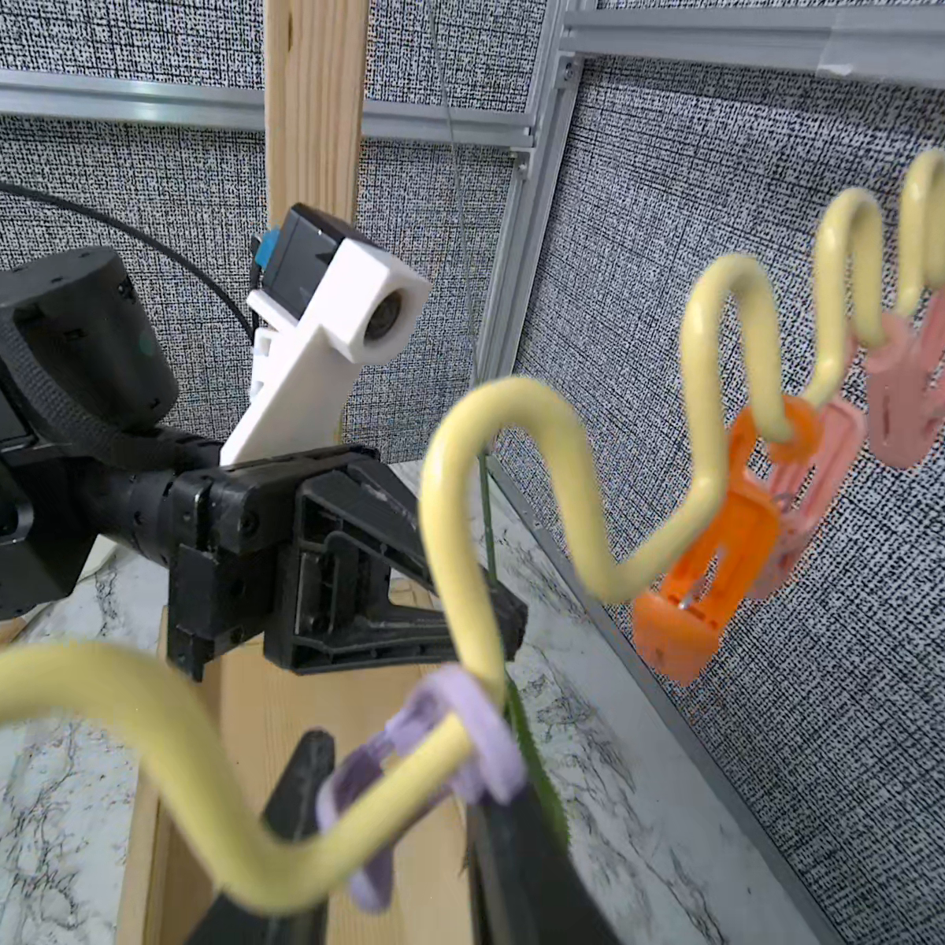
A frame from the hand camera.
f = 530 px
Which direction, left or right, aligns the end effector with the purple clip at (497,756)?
right
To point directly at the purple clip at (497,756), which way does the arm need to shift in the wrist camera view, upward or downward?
up
